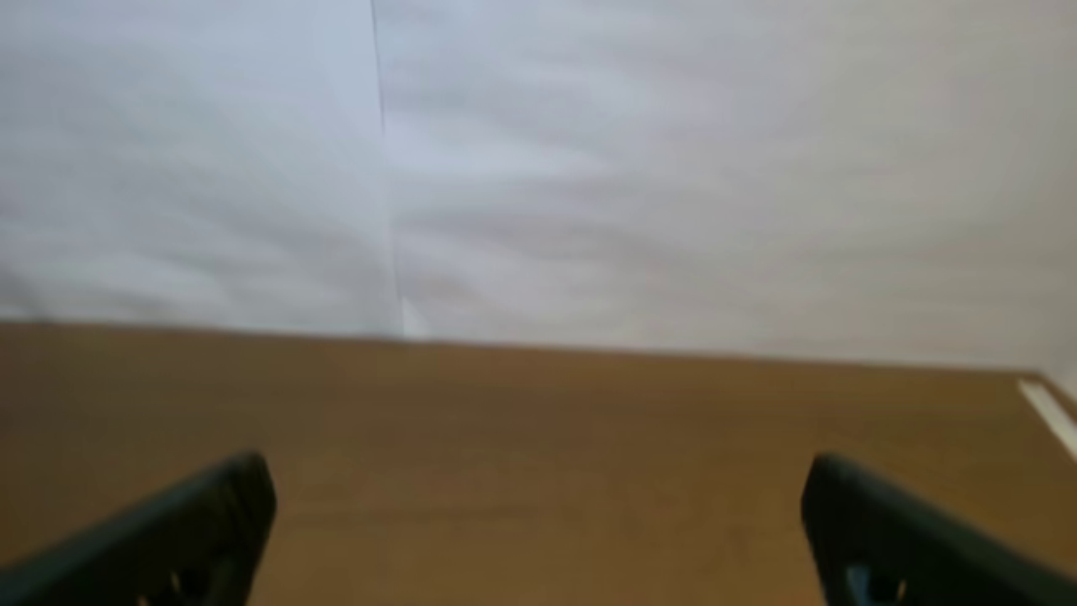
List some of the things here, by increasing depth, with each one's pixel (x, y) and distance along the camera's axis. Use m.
white paper sheet: [835, 179], 0.580 m
white paper sheet: [170, 162], 0.637 m

